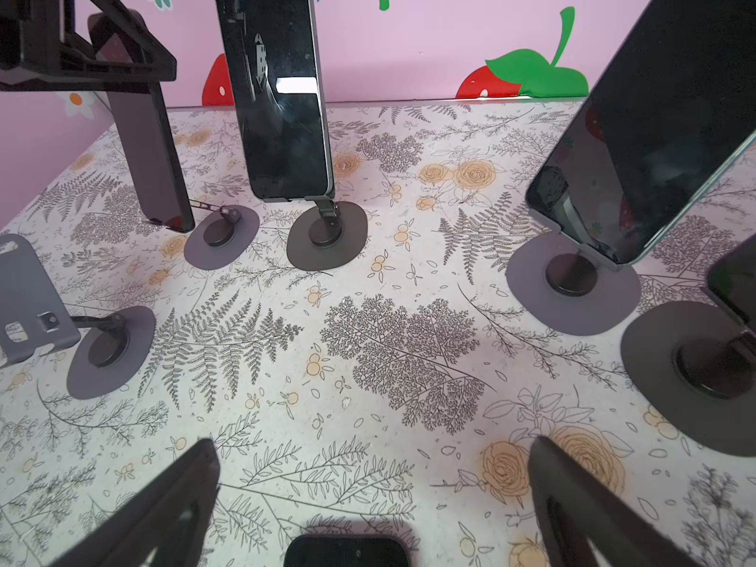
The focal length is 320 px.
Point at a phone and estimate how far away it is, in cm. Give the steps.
Position in the image: (710, 65)
Edges: (620, 46), (737, 156)
Apparent size = √((737 - 620)² + (156 - 46)²) = 161 px
Actual size ≈ 7.3 cm
Depth = focal length × actual size / apparent size = 320 × 7.3 / 161 = 14.5 cm
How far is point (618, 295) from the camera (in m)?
0.22
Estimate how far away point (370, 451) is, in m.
0.20
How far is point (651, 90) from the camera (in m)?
0.15
